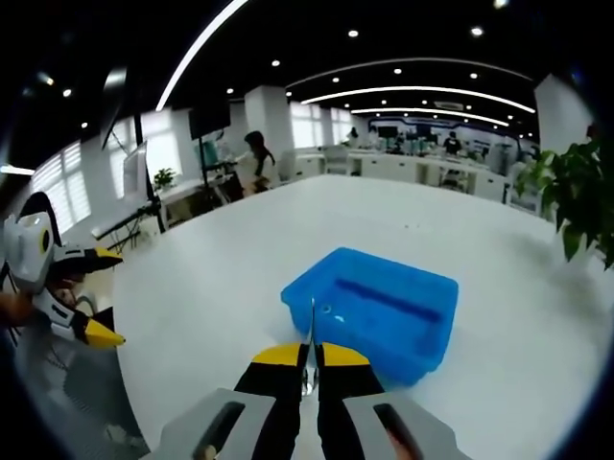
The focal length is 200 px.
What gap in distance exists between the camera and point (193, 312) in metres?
0.254

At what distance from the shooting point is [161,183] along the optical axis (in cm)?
236.3

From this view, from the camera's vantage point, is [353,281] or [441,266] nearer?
[353,281]

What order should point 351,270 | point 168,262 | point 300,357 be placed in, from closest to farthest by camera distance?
point 300,357, point 351,270, point 168,262

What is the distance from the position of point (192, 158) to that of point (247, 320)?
4.774 m

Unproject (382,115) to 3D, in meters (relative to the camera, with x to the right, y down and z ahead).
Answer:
(1.967, -3.530, 4.376)

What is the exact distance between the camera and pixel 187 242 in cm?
48.3

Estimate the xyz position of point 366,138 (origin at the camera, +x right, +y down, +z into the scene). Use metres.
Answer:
(1.555, -2.960, 4.843)

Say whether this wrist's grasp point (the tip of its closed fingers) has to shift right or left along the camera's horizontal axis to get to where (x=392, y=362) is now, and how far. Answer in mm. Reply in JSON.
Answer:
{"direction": "right", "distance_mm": 68}

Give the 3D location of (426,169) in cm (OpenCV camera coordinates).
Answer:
(176.4, -116.6, 252.9)

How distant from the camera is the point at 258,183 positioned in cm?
215.7

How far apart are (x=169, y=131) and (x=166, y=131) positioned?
0.071 metres

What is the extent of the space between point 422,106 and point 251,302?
5.835 metres

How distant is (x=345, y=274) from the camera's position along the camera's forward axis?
0.903 ft

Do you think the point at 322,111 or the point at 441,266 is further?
the point at 322,111

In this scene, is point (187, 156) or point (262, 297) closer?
point (262, 297)

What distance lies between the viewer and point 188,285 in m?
0.316

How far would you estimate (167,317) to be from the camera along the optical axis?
24.2cm

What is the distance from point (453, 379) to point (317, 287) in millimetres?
197

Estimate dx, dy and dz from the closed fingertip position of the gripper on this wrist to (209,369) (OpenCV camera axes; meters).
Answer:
(-0.113, 0.073, 0.048)

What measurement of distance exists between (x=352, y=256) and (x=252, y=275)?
16.9 cm

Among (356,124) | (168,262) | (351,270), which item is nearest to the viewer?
(351,270)

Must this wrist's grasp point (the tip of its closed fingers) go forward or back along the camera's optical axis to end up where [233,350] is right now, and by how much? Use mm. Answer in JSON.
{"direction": "forward", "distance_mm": 74}

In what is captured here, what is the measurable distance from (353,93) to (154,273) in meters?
5.427

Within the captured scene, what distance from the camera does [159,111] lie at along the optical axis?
8.901ft

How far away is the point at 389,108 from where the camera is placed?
4190 millimetres

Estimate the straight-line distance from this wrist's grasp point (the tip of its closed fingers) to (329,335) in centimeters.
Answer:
6.6
